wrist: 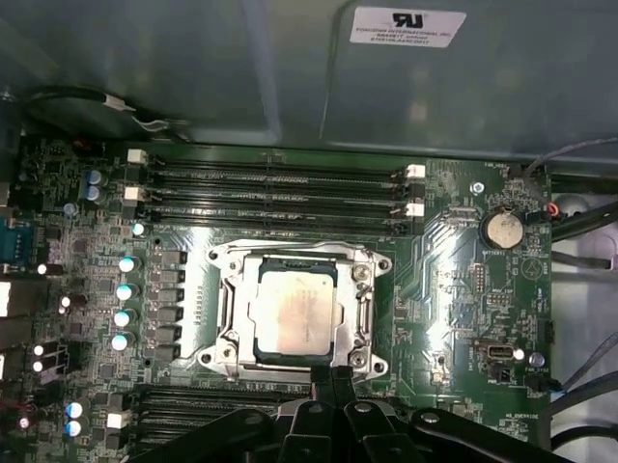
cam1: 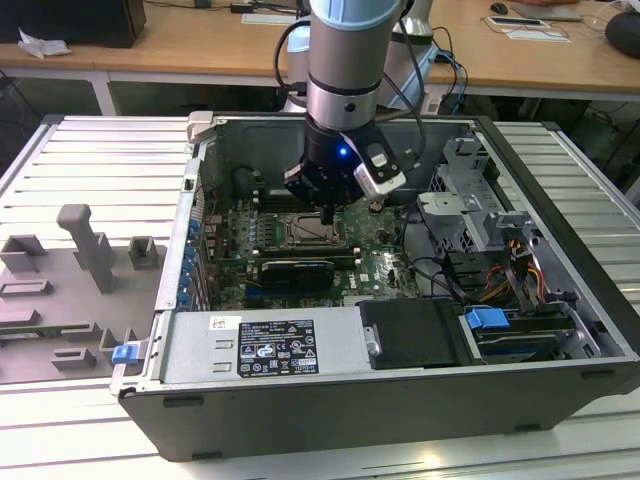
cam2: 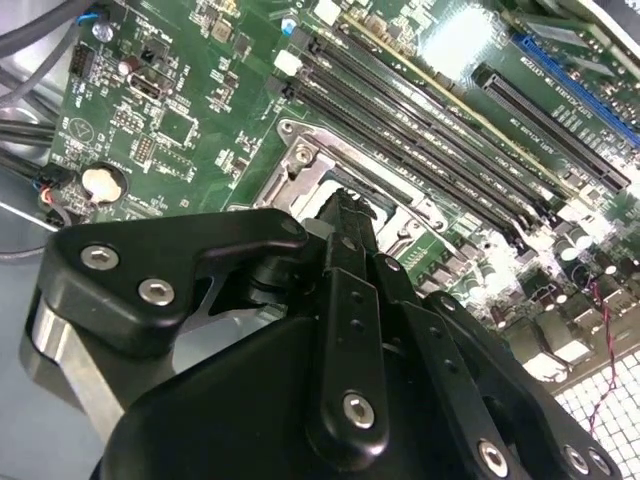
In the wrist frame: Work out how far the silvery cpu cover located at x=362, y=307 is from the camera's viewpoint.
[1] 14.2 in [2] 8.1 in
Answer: 2
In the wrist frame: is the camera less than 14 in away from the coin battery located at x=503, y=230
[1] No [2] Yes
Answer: 2
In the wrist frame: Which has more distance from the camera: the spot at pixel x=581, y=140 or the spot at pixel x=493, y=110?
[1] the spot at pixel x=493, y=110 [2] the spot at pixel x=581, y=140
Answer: 2
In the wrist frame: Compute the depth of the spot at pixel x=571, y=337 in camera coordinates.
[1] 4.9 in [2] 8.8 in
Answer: 2
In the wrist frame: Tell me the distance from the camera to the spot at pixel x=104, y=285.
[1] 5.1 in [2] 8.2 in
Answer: 2
